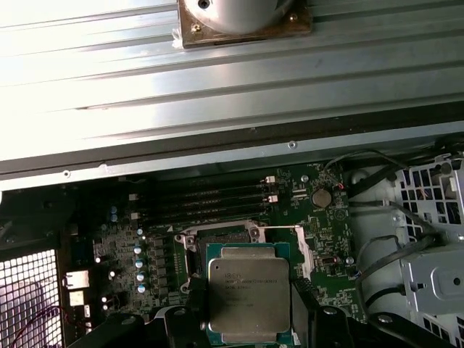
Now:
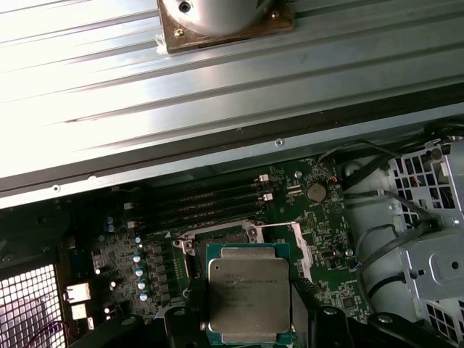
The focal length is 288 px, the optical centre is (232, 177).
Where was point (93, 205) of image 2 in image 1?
[98, 194]
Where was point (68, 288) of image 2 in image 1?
[67, 275]
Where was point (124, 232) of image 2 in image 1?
[127, 223]
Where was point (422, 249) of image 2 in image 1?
[424, 262]
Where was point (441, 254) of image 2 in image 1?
[444, 269]
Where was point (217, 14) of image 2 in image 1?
[236, 13]
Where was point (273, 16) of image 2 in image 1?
[291, 18]
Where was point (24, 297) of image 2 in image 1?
[24, 280]
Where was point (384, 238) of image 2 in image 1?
[386, 248]
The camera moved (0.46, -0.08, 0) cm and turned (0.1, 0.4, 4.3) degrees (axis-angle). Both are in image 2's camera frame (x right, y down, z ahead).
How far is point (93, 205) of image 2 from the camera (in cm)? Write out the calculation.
Same point in image 1: (98, 194)
Lens distortion: small
With the camera's turn undone = (98, 194) rotated by (-0.1, -0.4, -4.3) degrees = (97, 205)
Disparity in x = 97 - 93 = 4 px, too small to triangulate
Depth by eye ≈ 31.7 cm
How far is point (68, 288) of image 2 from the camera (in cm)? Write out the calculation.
Same point in image 1: (67, 275)
Lens distortion: small
With the camera's turn undone = (67, 275) rotated by (-0.1, -0.4, -4.3) degrees = (72, 288)
Disparity in x = 72 - 68 = 4 px, too small to triangulate
Depth by eye ≈ 28.4 cm
